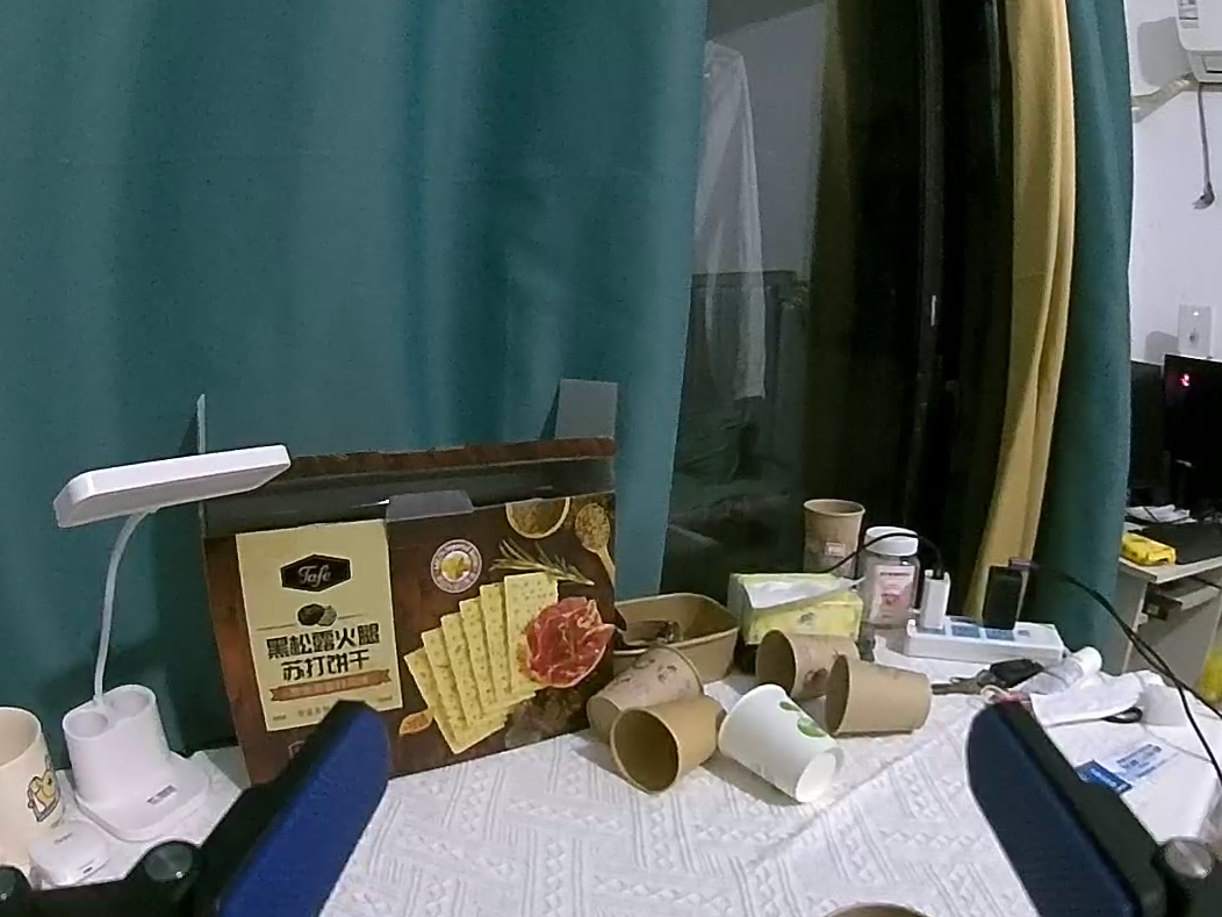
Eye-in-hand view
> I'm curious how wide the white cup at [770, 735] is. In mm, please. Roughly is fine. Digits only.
59
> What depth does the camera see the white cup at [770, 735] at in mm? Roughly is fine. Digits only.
518
